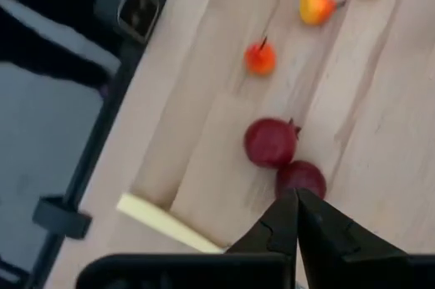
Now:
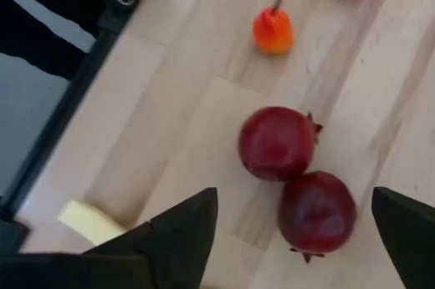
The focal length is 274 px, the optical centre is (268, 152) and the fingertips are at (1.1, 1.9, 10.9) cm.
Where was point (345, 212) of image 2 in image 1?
[319, 186]
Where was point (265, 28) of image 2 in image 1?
[256, 59]
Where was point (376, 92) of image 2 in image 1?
[338, 99]
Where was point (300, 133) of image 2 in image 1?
[285, 137]
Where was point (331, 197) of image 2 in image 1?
[309, 178]
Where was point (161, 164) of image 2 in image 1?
[185, 159]
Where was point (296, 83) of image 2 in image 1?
[280, 95]
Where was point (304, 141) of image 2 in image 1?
[289, 142]
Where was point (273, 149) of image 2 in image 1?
[267, 149]
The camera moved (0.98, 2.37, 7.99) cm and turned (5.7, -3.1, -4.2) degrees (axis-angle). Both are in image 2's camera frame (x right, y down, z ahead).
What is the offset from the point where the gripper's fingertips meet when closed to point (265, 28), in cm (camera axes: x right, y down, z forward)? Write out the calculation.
Same point in image 1: (256, 59)
Lens distortion: small
Corrected for the turn = (256, 59) rotated by (-5.7, 3.1, 4.2) degrees = (277, 88)
Parallax in y = 88 − 28 = 60 px
Pixels from centre = 88 − 152 = -64 px
Depth = (focal length × move down − pixels from centre × move ahead) / parallax = (274 × 2.37 − (-64) × 7.99) / 60 = (649.38 − (-511.36)) / 60 = 1160.74 / 60 = 19.3 cm
Right of the camera = (x − centre x) × depth / focal length = (265 − 268) × 19.3 / 274 = -0.2 cm
Down from the camera = (y − centre y) × depth / focal length = (28 − 152) × 19.3 / 274 = -8.7 cm
From the fingertips = (right, down, depth) − fingertips = (-0.2, -8.7, 19.3) − (1.1, 1.9, 10.9) = (-1.3, -10.6, 8.4) cm
Between the fingers? no
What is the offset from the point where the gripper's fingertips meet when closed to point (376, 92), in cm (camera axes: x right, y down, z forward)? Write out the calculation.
Same point in image 1: (338, 99)
Lens distortion: small
Corrected for the turn = (338, 99) rotated by (-5.7, 3.1, 4.2) degrees = (356, 132)
Parallax in y = 132 − 92 = 40 px
Pixels from centre = 132 − 152 = -20 px
Depth = (focal length × move down − pixels from centre × move ahead) / parallax = (274 × 2.37 − (-20) × 7.99) / 40 = (649.38 − (-159.8)) / 40 = 809.18 / 40 = 20.2 cm
Right of the camera = (x − centre x) × depth / focal length = (376 − 268) × 20.2 / 274 = 8.0 cm
Down from the camera = (y − centre y) × depth / focal length = (92 − 152) × 20.2 / 274 = -4.4 cm
From the fingertips = (right, down, depth) − fingertips = (8.0, -4.4, 20.2) − (1.1, 1.9, 10.9) = (6.9, -6.3, 9.3) cm
Between the fingers? no
